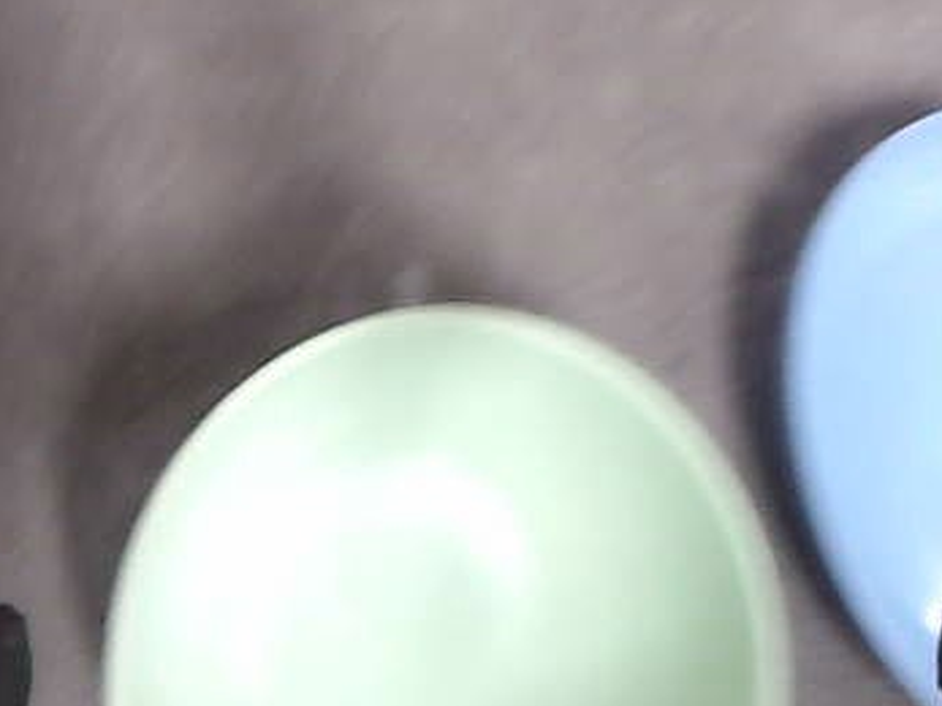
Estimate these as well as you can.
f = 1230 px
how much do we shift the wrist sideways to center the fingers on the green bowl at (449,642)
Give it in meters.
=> left 0.011 m
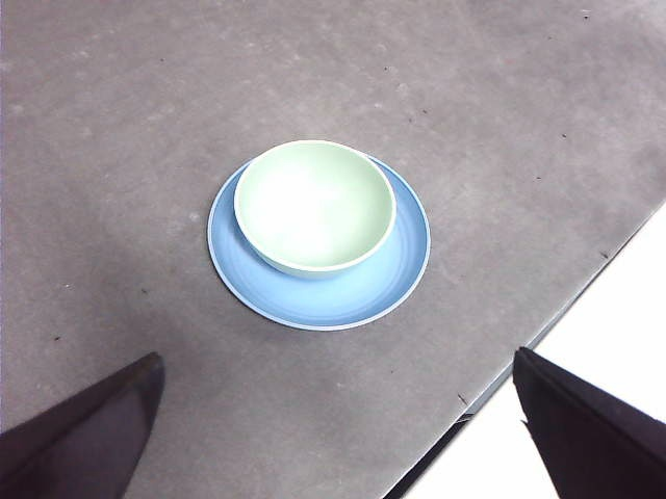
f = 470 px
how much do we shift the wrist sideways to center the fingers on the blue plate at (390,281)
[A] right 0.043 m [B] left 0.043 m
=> [A]
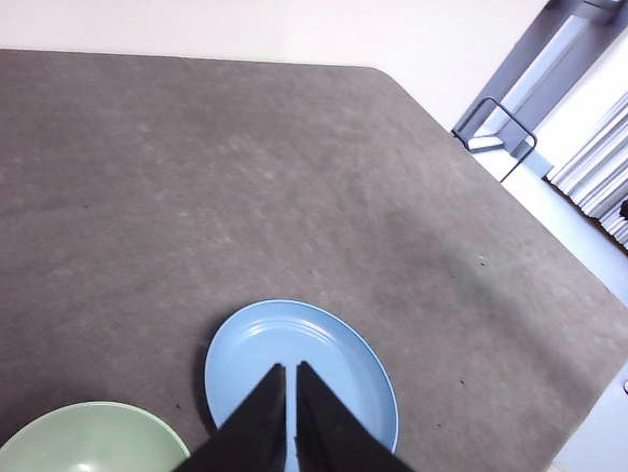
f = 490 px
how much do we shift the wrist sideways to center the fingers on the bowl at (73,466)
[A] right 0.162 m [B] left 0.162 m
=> [B]
